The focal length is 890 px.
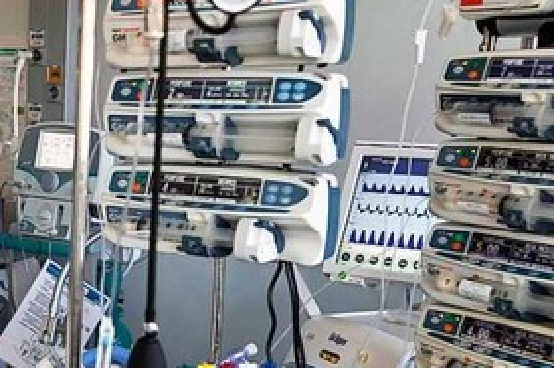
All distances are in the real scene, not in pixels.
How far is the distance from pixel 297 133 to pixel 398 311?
0.91 meters

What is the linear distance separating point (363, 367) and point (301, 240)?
0.59 meters

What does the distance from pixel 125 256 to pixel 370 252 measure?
0.62 meters

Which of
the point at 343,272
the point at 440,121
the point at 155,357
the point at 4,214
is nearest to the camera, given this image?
the point at 155,357

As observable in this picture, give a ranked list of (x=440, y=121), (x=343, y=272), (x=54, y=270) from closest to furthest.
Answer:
(x=440, y=121) < (x=343, y=272) < (x=54, y=270)

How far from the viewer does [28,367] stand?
2.38 m

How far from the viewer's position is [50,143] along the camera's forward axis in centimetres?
235

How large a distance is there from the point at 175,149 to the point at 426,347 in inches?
22.0

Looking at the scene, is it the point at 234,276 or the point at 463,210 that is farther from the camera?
the point at 234,276

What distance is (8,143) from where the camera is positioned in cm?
380

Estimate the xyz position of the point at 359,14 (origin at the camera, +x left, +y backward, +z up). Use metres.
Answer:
(-0.23, -2.71, 0.49)

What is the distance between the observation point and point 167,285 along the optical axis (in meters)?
3.20

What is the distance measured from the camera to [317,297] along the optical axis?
2761 mm

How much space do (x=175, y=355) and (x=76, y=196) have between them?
2236mm

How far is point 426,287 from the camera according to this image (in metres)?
1.58

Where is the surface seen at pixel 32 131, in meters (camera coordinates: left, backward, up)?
(0.69, -2.49, 0.15)

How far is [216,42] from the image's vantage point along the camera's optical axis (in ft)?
4.50

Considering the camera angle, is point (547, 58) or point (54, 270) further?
point (54, 270)

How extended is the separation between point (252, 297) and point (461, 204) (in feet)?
5.03

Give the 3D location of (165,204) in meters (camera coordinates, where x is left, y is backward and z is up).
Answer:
(0.18, -1.41, -0.03)

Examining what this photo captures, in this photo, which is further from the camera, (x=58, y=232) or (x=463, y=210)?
(x=58, y=232)

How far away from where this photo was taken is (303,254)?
52.8 inches

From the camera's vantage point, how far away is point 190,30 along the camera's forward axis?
137 centimetres
